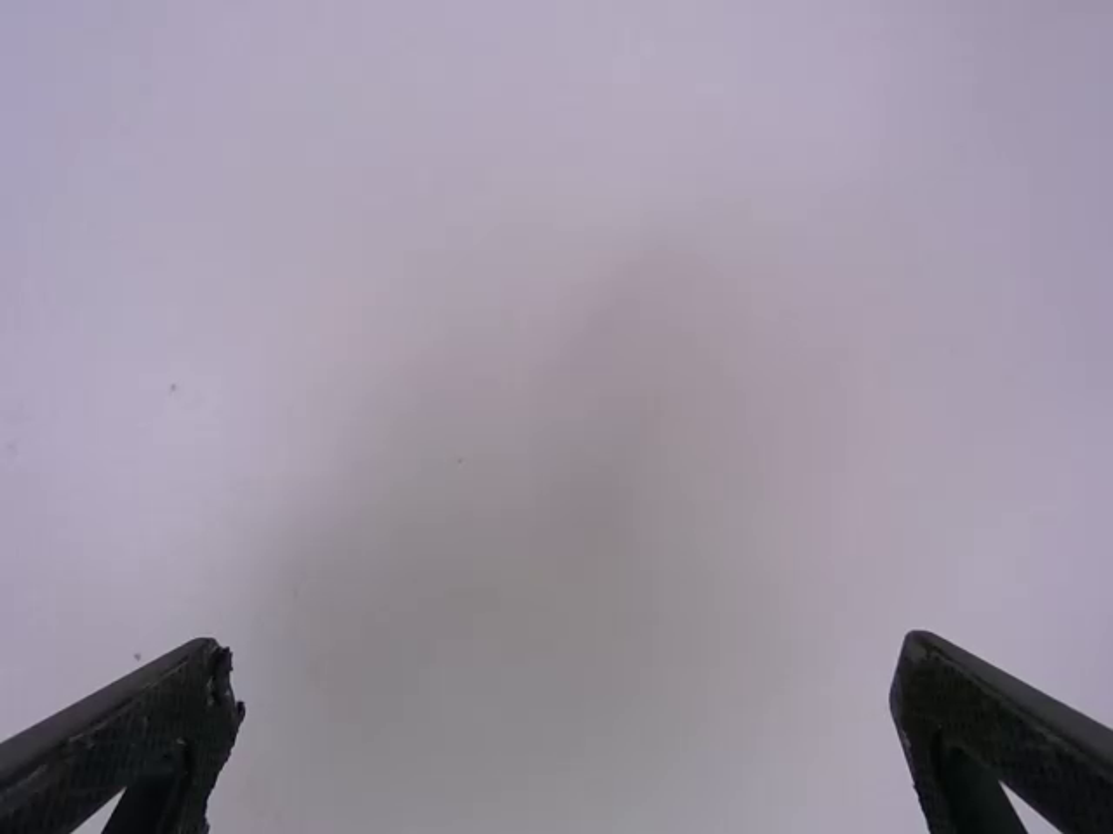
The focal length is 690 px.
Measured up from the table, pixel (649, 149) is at 0.0 centimetres.
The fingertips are 8.1 centimetres off the table.
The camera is 17.4 centimetres above the table.
